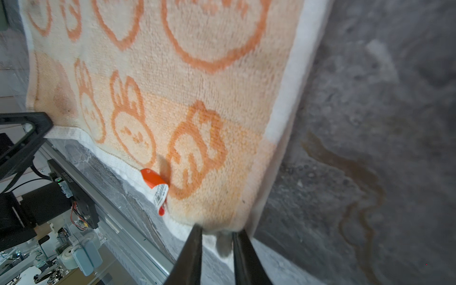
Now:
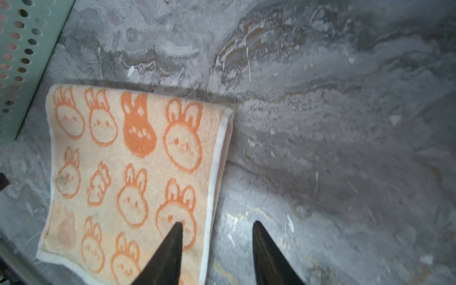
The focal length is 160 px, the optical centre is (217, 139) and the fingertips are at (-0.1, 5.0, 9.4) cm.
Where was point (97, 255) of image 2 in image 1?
[95, 118]
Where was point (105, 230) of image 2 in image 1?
[93, 73]
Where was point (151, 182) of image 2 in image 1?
out of view
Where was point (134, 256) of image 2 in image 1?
[137, 110]
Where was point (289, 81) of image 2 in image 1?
out of view
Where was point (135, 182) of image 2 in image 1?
out of view
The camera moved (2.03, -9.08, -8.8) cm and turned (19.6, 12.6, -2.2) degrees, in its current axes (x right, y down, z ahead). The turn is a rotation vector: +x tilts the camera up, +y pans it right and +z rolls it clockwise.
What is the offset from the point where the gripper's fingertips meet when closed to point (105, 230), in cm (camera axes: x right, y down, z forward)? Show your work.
Match in image 1: (93, 73)
Lens distortion: small, but non-square pixels can throw off triangulation
Depth ≈ 19.8 cm
Right of the camera ≈ -13.8 cm
Down from the camera ≈ 10.6 cm
From the fingertips = (right, down, depth) - fingertips = (-13.8, 10.6, 19.8) - (-0.1, 5.0, 9.4) = (-13.7, 5.6, 10.4) cm
Would the fingertips close on that exact spot? no
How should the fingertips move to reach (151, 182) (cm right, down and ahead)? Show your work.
Match in image 1: out of view, so can't triangulate
Depth ≈ 16.9 cm
Right of the camera ≈ -6.9 cm
Down from the camera ≈ 4.2 cm
From the fingertips = (right, down, depth) - fingertips = (-6.9, 4.2, 16.9) - (-0.1, 5.0, 9.4) = (-6.8, -0.8, 7.5) cm
Would the fingertips close on that exact spot? no
